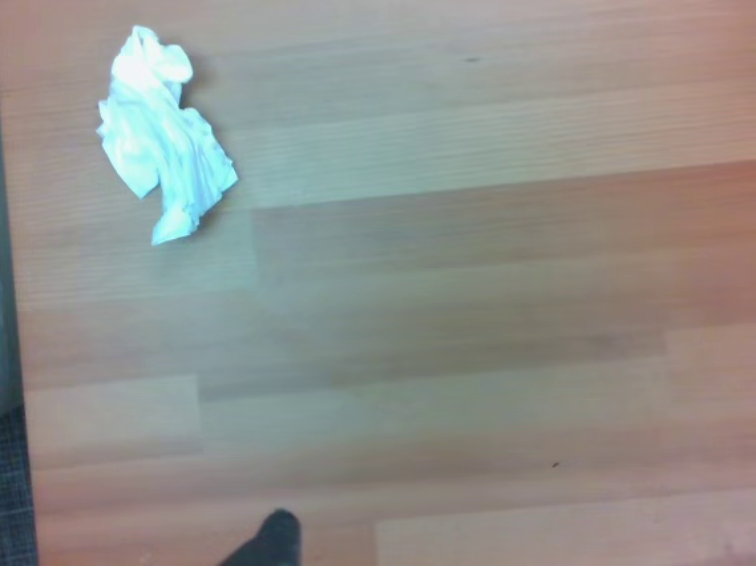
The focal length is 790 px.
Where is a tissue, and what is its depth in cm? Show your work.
Position in the image: (161, 144)
Edges: (122, 46), (197, 225)
Apparent size = √((197 − 122)² + (225 − 46)²) = 194 px
Actual size ≈ 10.1 cm
Distance from the camera = focal length × actual size / apparent size = 790 × 10.1 / 194 = 41.1 cm
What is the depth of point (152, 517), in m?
0.436
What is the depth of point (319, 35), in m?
0.439
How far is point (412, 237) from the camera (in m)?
0.437
